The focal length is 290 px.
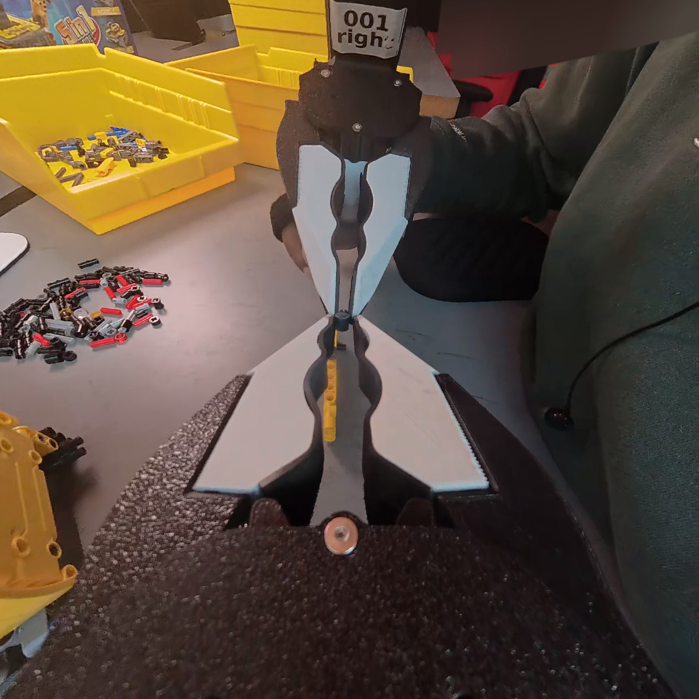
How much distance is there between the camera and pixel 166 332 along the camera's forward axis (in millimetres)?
240

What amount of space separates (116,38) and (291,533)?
75.3cm

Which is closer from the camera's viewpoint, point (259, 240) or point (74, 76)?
point (259, 240)

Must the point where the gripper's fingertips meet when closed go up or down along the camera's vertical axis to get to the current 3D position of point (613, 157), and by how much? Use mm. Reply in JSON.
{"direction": "up", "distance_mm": 102}

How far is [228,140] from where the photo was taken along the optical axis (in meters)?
0.36

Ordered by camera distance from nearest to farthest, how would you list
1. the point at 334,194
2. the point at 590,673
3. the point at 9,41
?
the point at 590,673 < the point at 334,194 < the point at 9,41

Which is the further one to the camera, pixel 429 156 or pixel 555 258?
pixel 555 258

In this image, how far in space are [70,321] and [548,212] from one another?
489 mm

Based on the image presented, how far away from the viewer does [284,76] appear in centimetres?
50.7

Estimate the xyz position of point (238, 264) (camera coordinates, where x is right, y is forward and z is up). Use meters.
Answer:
(-0.113, 0.299, 0.086)

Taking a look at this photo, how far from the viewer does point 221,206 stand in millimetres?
367

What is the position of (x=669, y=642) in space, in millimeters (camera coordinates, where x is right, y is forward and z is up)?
(138, 126, -126)

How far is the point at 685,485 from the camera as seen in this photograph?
12.5cm

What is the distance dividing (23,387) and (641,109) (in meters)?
0.42

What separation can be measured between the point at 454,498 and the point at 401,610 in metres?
0.03

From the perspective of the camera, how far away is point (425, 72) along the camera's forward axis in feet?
2.10

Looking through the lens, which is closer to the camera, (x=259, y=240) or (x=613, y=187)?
(x=613, y=187)

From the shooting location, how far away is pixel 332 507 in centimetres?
16.9

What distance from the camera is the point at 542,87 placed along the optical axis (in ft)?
0.94

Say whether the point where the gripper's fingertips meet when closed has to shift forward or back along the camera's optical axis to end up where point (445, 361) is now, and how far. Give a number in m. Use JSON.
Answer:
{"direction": "forward", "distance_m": 0.087}

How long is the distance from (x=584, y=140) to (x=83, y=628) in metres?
0.41

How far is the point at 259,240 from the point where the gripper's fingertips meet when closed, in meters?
0.23

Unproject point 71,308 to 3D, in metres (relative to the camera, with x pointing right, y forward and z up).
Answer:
(-0.232, 0.245, 0.034)

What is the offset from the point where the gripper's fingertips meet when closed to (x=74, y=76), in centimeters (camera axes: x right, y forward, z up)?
(-39.1, 26.5, 37.4)

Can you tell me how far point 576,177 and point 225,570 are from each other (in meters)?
0.41

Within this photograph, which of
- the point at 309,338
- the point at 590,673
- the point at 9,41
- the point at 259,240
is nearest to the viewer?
the point at 590,673

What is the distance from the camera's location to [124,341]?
0.23 metres
